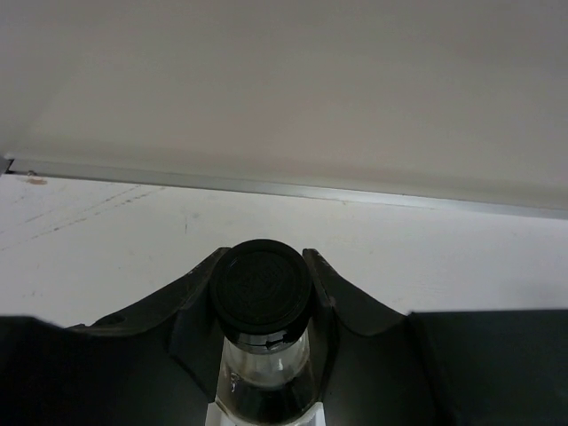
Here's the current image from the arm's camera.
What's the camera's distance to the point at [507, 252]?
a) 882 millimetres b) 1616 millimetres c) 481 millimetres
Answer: c)
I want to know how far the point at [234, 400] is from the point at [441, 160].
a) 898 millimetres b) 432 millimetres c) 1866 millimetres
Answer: b)
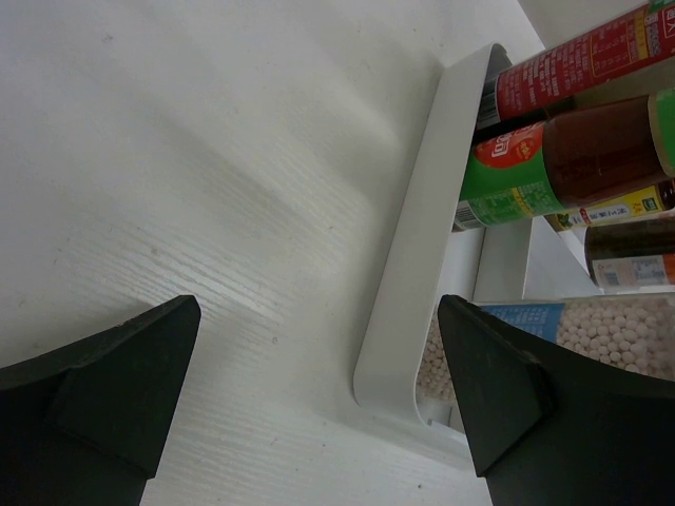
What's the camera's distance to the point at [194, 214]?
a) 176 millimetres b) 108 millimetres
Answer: a)
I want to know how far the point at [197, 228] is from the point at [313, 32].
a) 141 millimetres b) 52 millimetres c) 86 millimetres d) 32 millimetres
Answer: a)
